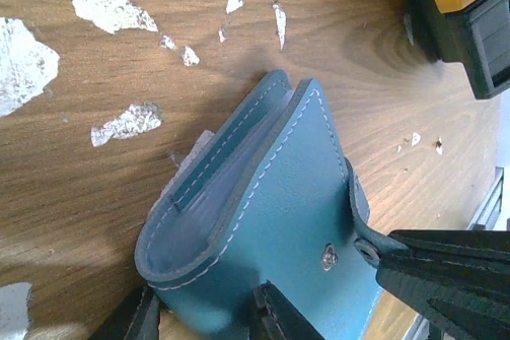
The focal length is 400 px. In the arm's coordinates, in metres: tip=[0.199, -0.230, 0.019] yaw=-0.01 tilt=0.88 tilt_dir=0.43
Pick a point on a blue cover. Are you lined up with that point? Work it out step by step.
Blue cover: at (250, 216)
Where the gripper would land if lowered straight down: (204, 310)
Error right in the picture ~ 0.005 m
Error up in the picture ~ 0.024 m
Picture right, in the arm's axes = (cos(yaw), sin(yaw)) = (cos(-0.01), sin(-0.01)) = (1.000, -0.010)
Picture up, in the arm's axes = (-sin(yaw), cos(yaw)) = (0.010, 1.000)
Move = error right * picture right + error up * picture up = 0.005 * (1.000, -0.010) + 0.024 * (0.010, 1.000) = (0.005, 0.024) m
New position = tip + move = (0.199, -0.230) + (0.005, 0.024) = (0.204, -0.206) m
Distance to move = sqrt(0.005**2 + 0.024**2) = 0.025 m
Lined up (within 0.02 m)? 0.025 >= 0.02, so no
